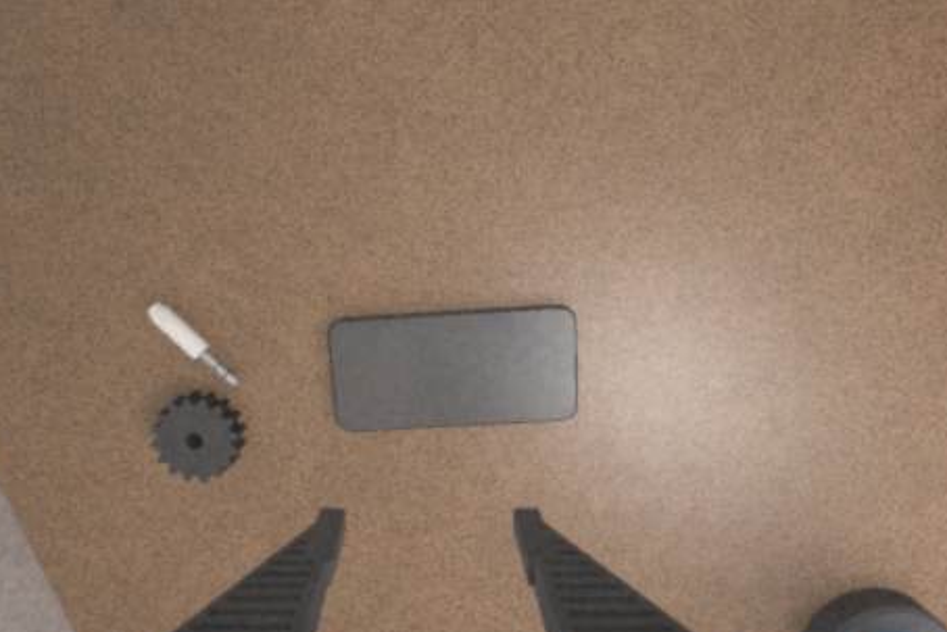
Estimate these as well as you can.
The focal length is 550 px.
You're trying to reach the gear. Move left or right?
left
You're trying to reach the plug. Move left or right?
left
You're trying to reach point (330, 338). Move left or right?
left
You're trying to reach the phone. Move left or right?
right
